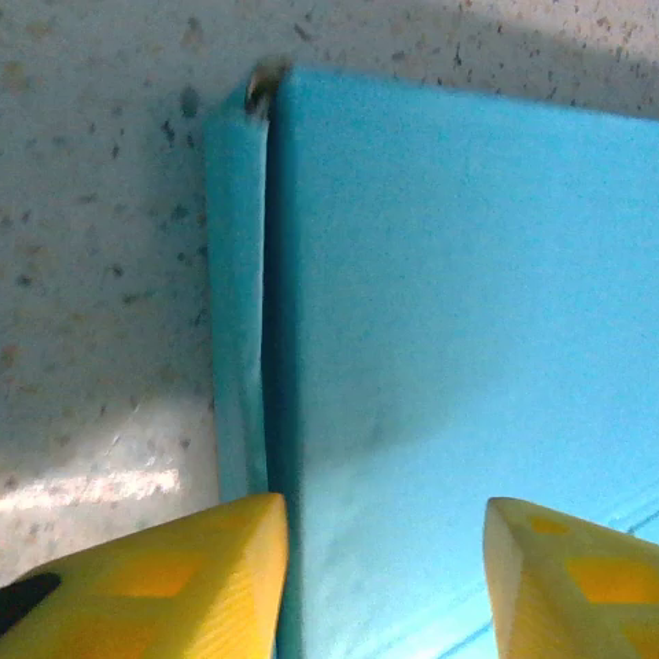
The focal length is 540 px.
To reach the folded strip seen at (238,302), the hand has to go left.
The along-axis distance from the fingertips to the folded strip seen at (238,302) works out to 0.008 m.
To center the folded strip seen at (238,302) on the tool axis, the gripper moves 0.023 m to the left and 0.039 m up.
